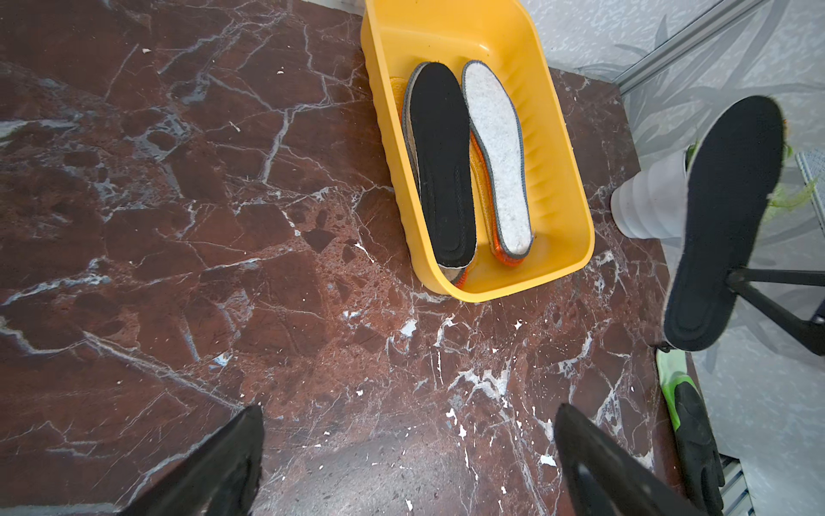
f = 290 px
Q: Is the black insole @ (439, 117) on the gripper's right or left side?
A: right
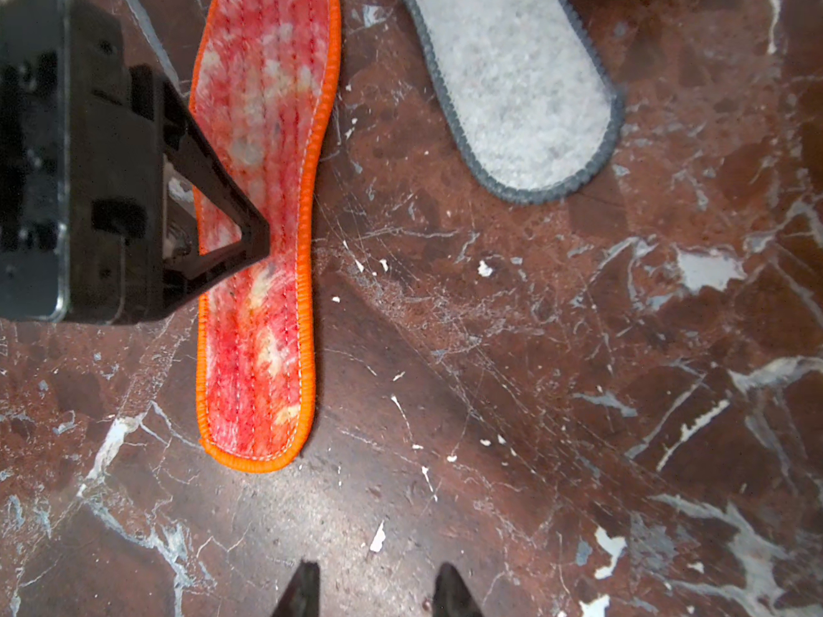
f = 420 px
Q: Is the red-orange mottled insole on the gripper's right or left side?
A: left
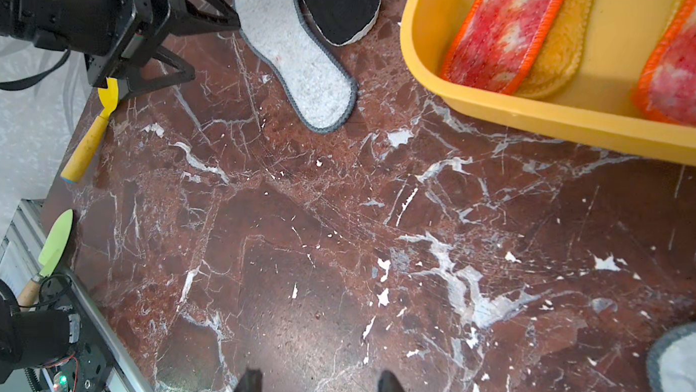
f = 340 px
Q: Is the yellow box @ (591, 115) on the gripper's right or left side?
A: right
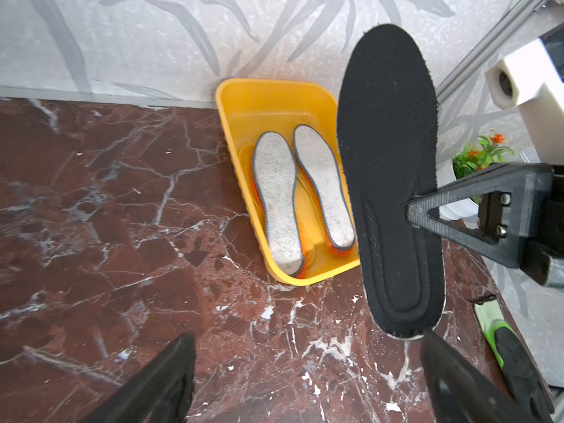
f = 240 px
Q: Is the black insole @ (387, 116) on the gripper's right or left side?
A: right
